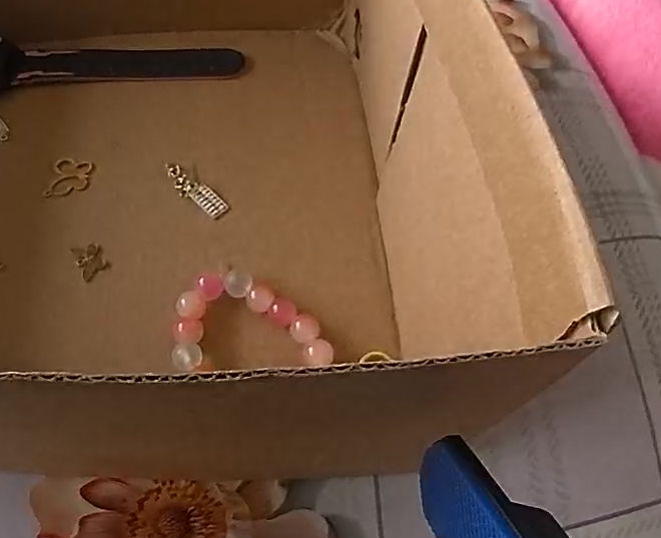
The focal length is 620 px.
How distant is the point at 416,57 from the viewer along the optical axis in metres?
0.185

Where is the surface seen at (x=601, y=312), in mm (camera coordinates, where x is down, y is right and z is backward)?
(7, 45, -94)

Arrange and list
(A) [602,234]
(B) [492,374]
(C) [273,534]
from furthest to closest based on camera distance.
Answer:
(A) [602,234]
(C) [273,534]
(B) [492,374]

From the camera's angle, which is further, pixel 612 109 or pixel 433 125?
pixel 612 109

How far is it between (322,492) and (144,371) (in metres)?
0.079

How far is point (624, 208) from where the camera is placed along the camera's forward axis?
0.728 ft

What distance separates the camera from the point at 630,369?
0.190 metres

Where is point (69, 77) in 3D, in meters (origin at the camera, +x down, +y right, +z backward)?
(-0.096, -0.124, -0.272)

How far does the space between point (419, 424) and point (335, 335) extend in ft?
0.340

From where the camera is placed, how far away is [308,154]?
0.264 metres

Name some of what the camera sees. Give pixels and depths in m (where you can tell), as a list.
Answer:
- cardboard box [61,405]: 0.093 m
- pink bracelet [246,315]

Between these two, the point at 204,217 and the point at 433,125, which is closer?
the point at 433,125

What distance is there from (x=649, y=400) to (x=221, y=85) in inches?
8.89

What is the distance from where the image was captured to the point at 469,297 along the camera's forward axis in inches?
5.82

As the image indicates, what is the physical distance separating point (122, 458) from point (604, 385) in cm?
15.1

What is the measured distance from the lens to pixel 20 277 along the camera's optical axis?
221mm

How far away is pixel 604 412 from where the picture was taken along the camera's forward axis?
0.606ft

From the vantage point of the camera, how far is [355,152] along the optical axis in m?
0.267
